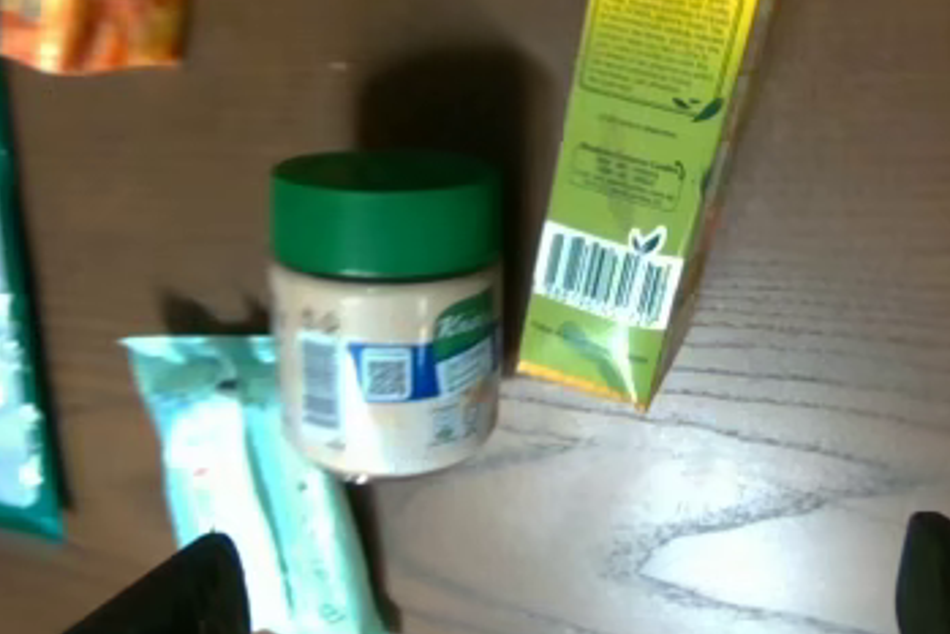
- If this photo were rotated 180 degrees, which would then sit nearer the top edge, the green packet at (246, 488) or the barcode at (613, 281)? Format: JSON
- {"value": "the green packet"}
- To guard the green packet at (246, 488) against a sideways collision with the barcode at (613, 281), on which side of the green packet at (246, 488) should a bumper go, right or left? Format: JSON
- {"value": "right"}
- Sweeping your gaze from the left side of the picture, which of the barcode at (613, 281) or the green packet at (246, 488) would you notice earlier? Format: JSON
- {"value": "the green packet"}
